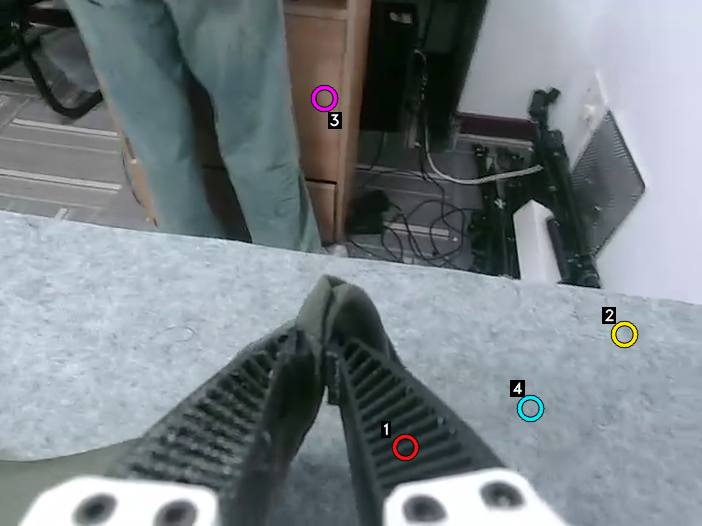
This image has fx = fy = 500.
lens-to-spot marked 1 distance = 9.1 centimeters.
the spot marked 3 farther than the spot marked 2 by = 61.1 centimeters.
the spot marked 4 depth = 28.8 centimeters.
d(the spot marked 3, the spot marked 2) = 73.4 centimeters.
